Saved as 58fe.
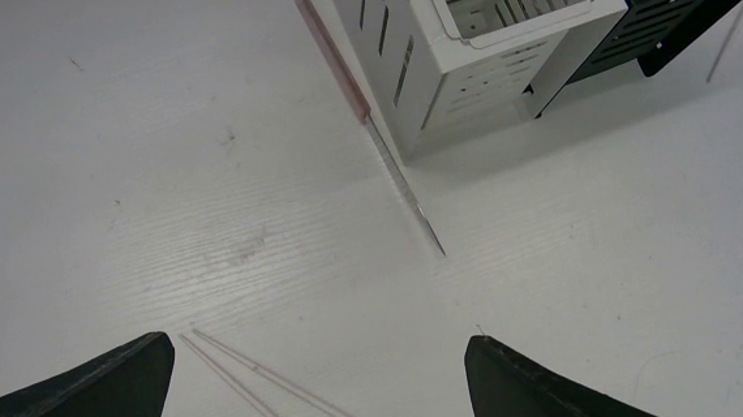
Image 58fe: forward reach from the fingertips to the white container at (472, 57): 17.0 cm
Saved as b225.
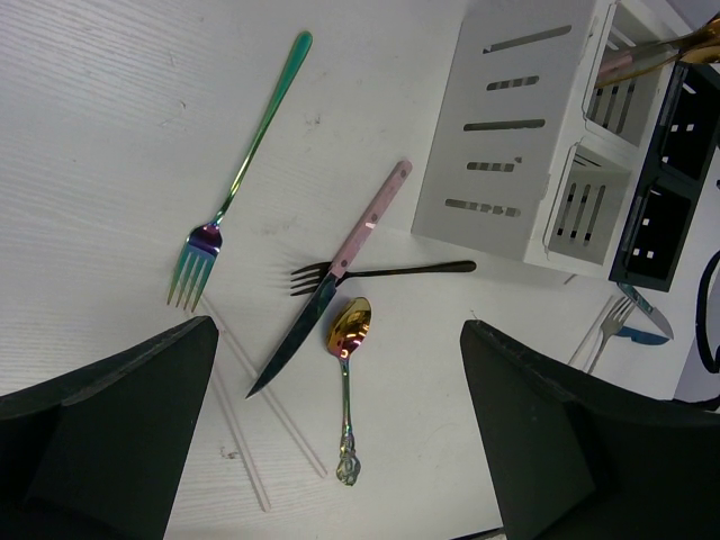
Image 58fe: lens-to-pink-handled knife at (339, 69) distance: 38.7 cm
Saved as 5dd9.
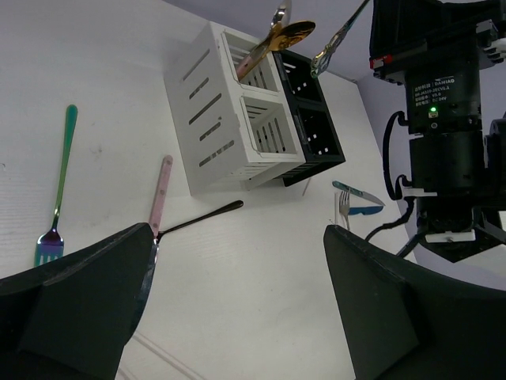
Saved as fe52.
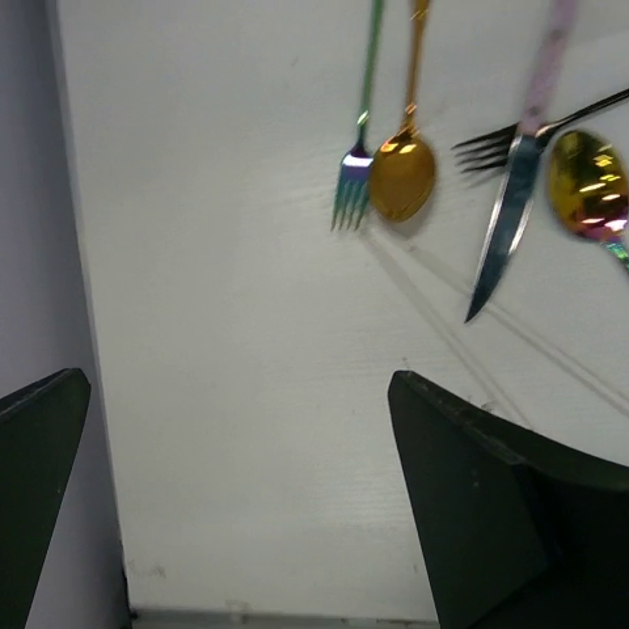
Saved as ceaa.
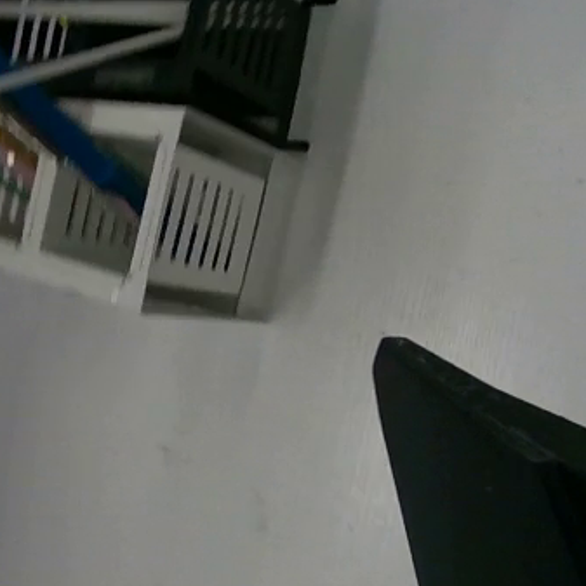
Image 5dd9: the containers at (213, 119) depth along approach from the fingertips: 23.6 cm
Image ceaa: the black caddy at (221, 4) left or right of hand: right
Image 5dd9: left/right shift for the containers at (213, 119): 4.2 cm to the left
